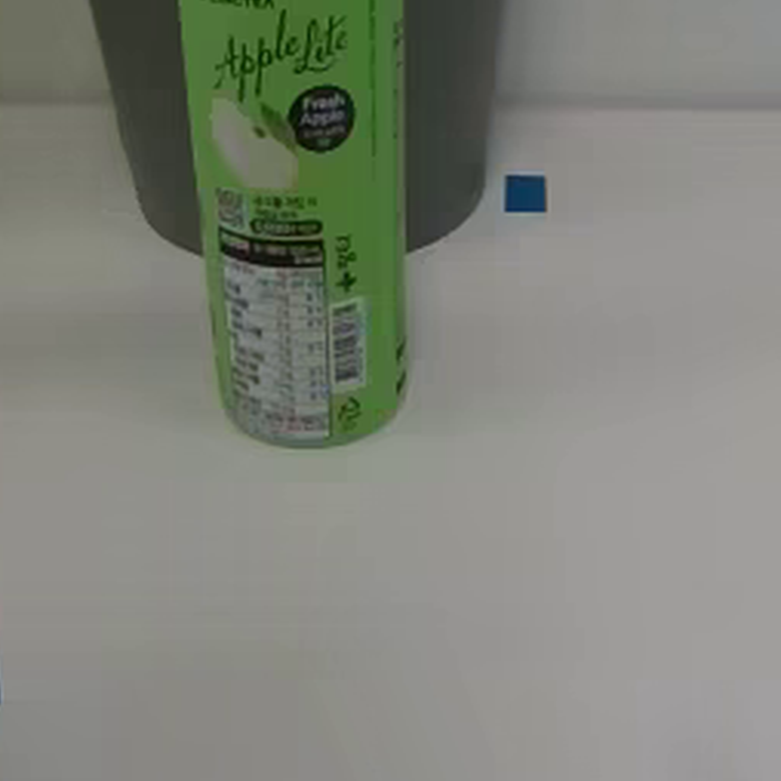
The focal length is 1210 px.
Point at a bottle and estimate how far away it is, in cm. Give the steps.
Pixel: (290, 1)
Edge pixels: (189, 96), (402, 94)
Apparent span = sqrt((402 - 189)^2 + (96 - 94)^2) = 213 px
Real span ≈ 6.0 cm
Depth = focal length * real span / apparent span = 1210 * 6.0 / 213 = 34.1 cm
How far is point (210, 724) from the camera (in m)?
0.298
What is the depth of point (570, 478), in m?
0.381
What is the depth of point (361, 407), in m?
0.389
